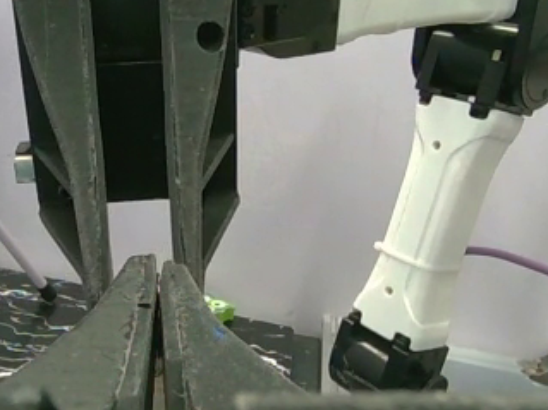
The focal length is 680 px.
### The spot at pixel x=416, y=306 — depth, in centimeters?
approximately 54.8cm

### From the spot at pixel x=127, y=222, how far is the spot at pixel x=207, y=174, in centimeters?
approximately 69.6cm

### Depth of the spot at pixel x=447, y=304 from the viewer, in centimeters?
approximately 56.9cm

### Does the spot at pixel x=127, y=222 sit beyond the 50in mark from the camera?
no

